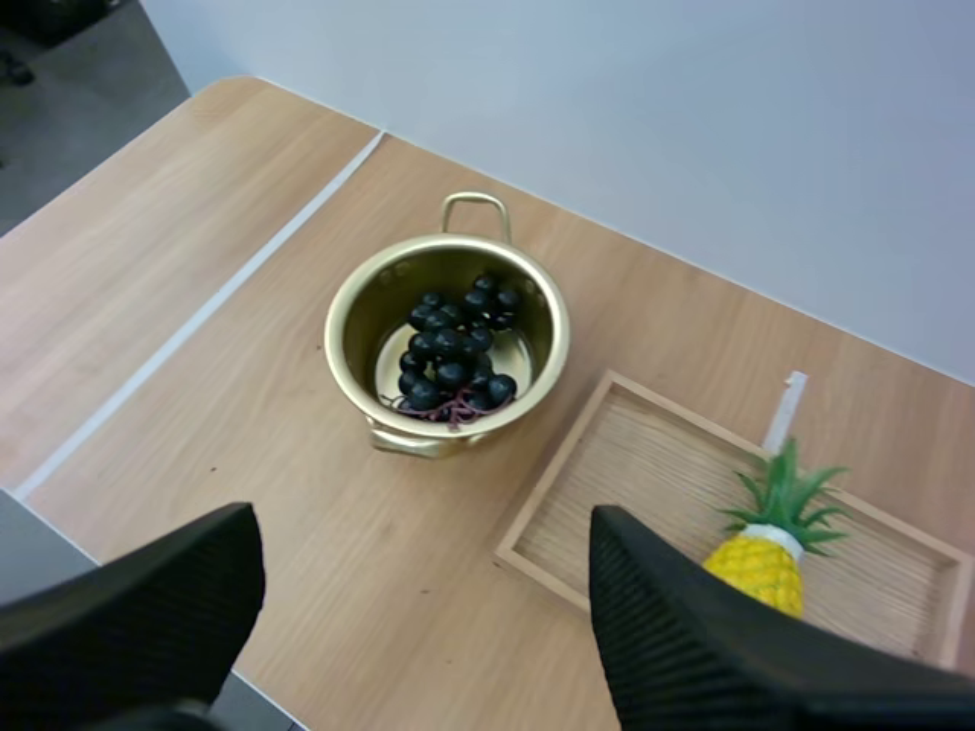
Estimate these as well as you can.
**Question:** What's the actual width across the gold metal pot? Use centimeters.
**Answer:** It measures about 16.4 cm.

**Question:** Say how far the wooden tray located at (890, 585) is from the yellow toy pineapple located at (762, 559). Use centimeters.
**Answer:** roughly 11.9 cm

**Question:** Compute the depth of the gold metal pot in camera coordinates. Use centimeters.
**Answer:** The gold metal pot sits about 44.4 cm away.

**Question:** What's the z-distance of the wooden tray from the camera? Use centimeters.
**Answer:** 37.6 cm, roughly.

